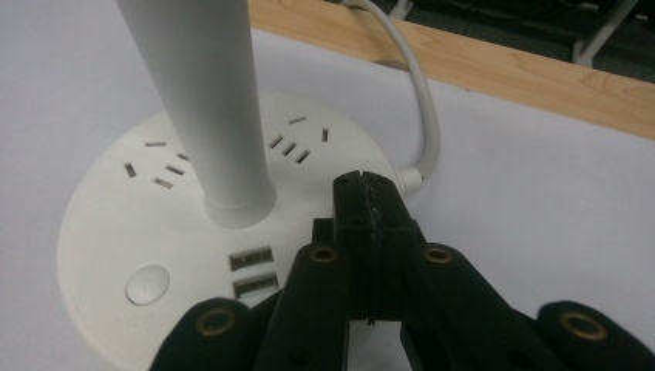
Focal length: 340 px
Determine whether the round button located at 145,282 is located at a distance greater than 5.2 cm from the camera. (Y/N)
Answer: Y
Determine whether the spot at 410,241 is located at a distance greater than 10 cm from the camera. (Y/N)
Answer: N
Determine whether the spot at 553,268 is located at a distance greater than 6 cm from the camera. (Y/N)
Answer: Y
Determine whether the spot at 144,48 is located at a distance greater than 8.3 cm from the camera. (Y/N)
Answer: N
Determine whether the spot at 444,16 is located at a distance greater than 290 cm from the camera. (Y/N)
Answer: N
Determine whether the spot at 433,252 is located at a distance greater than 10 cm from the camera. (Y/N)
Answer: N
